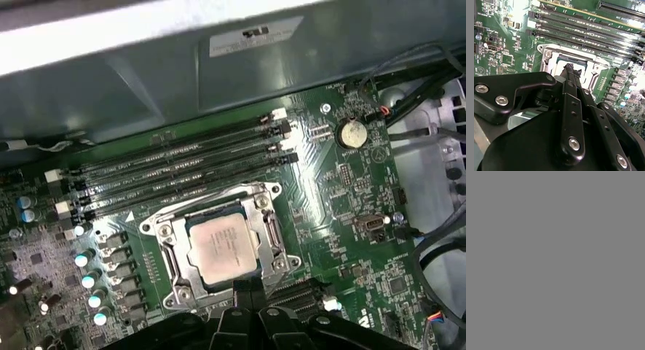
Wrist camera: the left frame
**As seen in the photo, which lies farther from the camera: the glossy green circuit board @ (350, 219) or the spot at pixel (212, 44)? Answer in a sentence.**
The glossy green circuit board @ (350, 219) is farther.

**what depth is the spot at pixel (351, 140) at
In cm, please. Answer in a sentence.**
Its depth is about 20.8 cm.

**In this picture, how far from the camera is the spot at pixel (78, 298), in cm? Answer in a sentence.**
That's 19.5 cm.

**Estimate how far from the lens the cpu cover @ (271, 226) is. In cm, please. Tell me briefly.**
Roughly 20.3 cm from the viewpoint.

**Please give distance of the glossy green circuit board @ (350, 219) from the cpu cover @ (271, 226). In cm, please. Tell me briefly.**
6.3 cm

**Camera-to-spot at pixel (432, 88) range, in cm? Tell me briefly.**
Somewhere near 22.4 cm.

